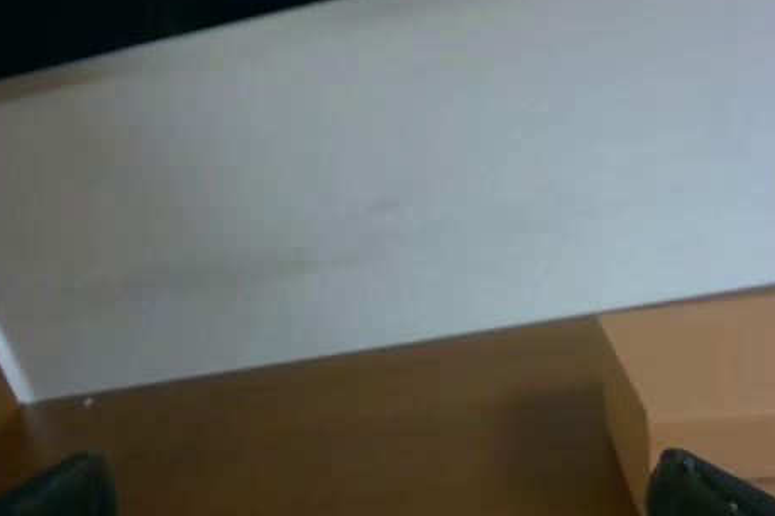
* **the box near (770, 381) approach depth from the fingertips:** 0.171 m
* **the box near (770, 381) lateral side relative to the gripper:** right
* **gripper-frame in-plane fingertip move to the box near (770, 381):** right by 0.208 m; down by 0.106 m
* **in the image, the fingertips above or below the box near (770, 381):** below
